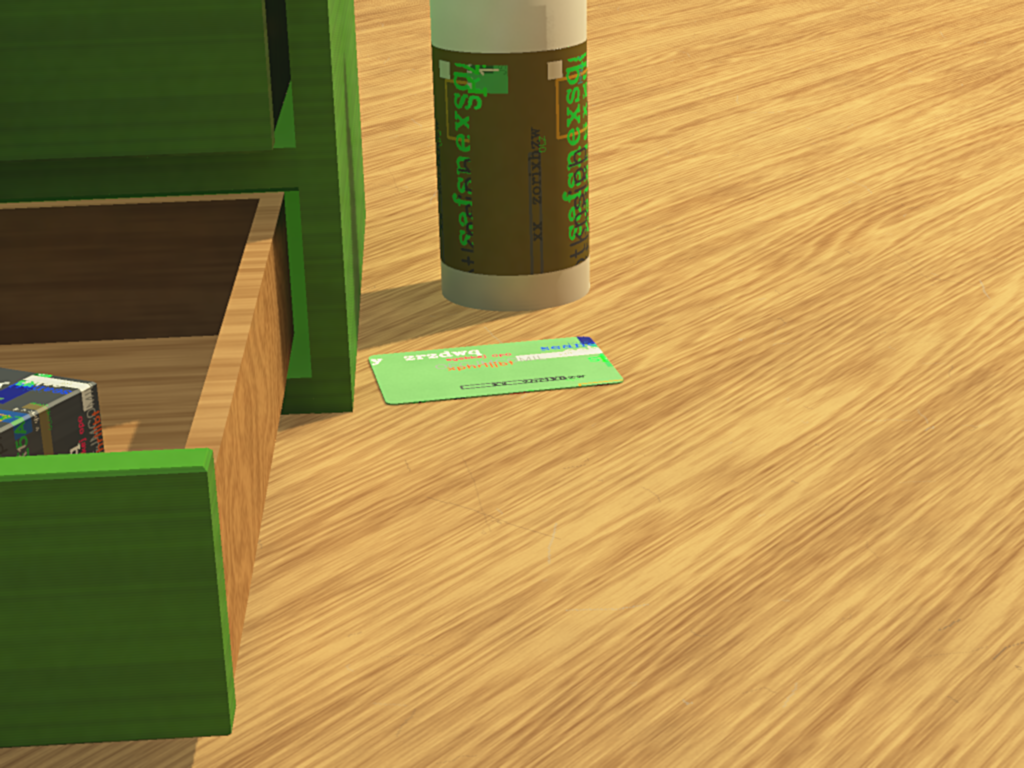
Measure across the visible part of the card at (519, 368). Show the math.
True size ≈ 8.6 cm
Edges: (377, 381), (608, 360)
Size in the image = √((608 − 377)² + (381 − 360)²) = 232 px
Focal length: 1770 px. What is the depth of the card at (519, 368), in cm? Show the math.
Distance from the camera = focal length × true size ÷ size in the image = 1770 × 8.6 ÷ 232 = 65.6 cm
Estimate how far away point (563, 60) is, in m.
0.690
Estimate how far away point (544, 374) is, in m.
0.642
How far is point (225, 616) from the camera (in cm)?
38.4
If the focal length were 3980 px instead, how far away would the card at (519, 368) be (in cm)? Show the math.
Distance from the camera = focal length × true size ÷ size in the image = 3980 × 8.6 ÷ 232 = 147.5 cm
